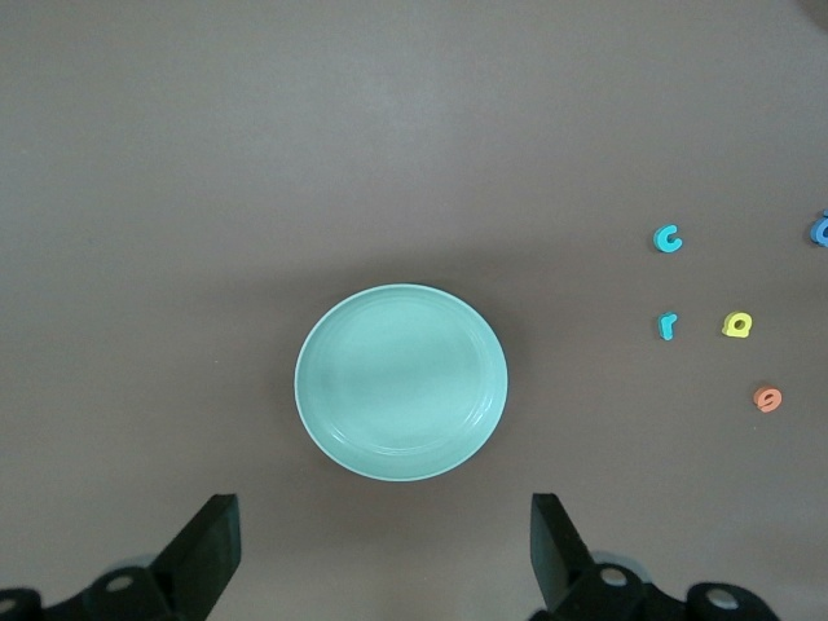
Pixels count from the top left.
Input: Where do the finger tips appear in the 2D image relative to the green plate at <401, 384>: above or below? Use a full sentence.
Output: The finger tips appear below the green plate at <401, 384> in the 2D image.
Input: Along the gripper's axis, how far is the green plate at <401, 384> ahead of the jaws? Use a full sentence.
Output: Ignoring sideways offset, the green plate at <401, 384> is ahead of the fingertips along the approach axis by 32 centimeters.
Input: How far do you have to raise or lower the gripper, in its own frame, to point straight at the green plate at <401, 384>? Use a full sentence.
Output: In the gripper's frame, the vertical correction needed to align with the green plate at <401, 384> is 3 centimeters down.
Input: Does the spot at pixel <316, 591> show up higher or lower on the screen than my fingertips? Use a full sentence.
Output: The spot at pixel <316, 591> is lower in the photo.
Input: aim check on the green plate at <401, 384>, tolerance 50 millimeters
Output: Yes
